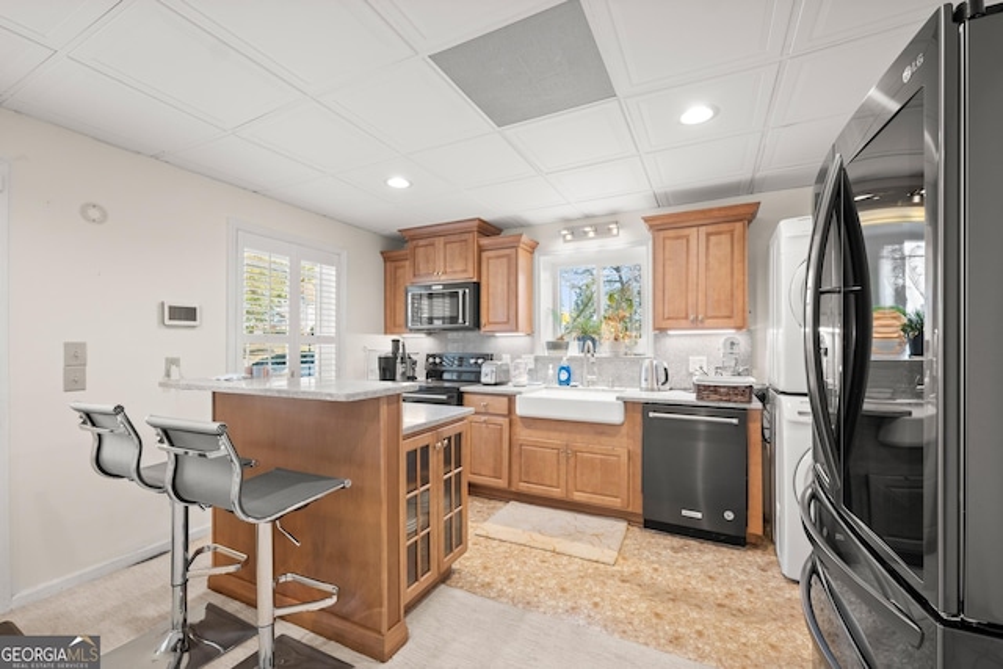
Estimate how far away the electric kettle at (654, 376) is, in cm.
352.1
